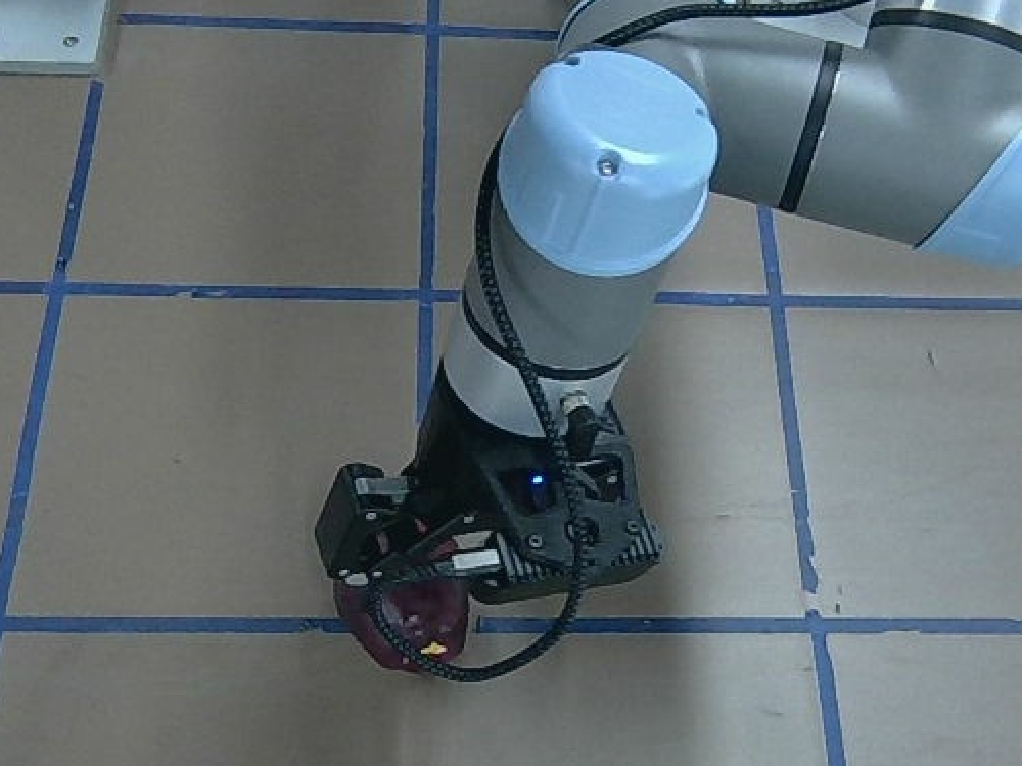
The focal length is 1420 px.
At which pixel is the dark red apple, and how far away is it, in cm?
(432, 615), 78.5 cm
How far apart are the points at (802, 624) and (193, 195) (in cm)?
51.1
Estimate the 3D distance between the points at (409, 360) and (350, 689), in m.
0.228
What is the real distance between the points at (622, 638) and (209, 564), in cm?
25.5
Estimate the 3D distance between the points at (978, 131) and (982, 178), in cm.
1.9
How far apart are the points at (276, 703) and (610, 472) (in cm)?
30.9
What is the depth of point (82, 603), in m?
0.846
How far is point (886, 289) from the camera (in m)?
0.990
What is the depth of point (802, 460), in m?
0.923
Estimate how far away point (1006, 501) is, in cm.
91.2
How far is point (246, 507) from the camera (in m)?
0.889
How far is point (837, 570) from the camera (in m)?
0.881
